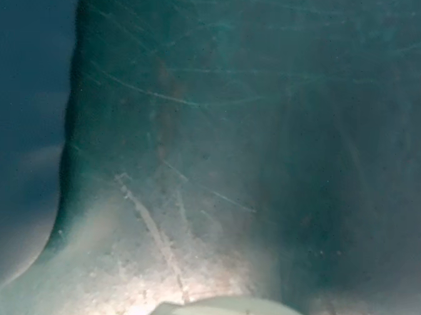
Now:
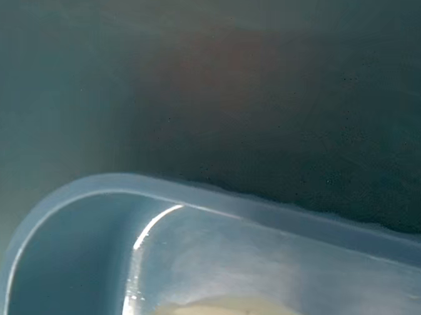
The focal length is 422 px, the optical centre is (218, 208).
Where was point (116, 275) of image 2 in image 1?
out of view
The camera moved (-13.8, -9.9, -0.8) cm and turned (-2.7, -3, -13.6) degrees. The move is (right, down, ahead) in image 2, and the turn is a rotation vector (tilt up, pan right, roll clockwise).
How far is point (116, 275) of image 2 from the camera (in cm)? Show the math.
Match in image 1: out of view, so can't triangulate
Estimated depth ≈ 19.6 cm
